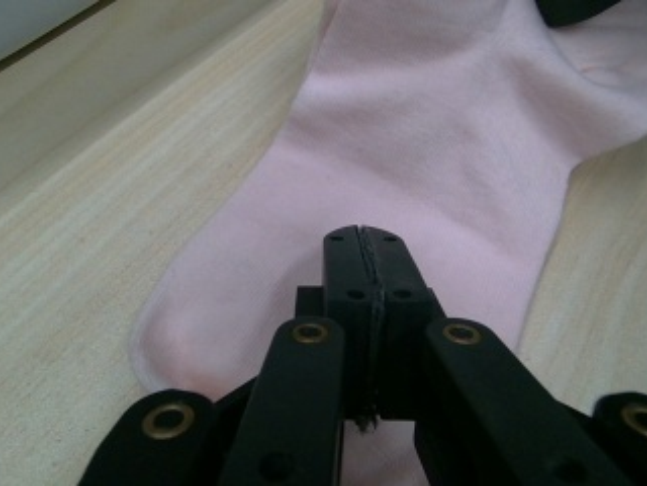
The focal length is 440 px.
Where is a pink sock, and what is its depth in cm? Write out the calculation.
Position in the image: (459, 102)
Edge pixels: (286, 126), (534, 278)
Apparent size = sqrt((534 - 286)^2 + (278 - 126)^2) = 291 px
Real size ≈ 8.3 cm
Distance from the camera = focal length * real size / apparent size = 440 * 8.3 / 291 = 12.5 cm
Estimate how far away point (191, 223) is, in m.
0.120
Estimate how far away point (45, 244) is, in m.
0.115
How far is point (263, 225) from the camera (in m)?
0.108
